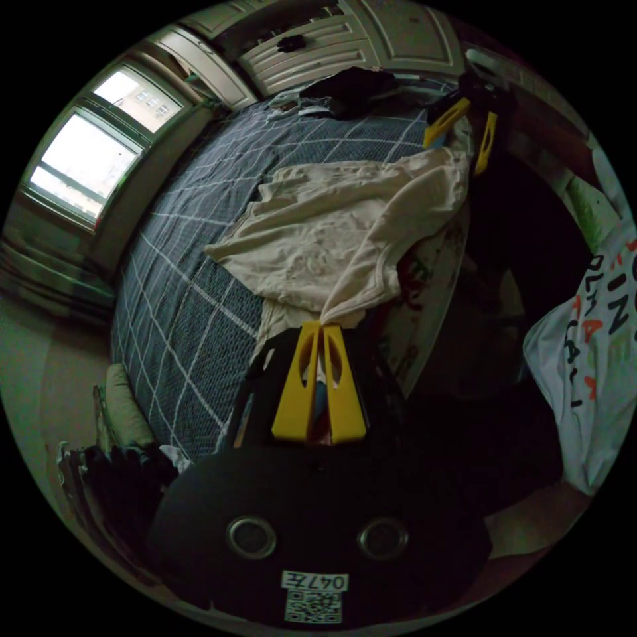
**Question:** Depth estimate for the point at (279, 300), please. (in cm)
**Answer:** Its depth is about 37.1 cm.

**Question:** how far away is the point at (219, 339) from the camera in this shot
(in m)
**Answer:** It's about 0.429 m away.

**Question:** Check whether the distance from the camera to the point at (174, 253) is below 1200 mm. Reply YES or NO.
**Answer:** YES.

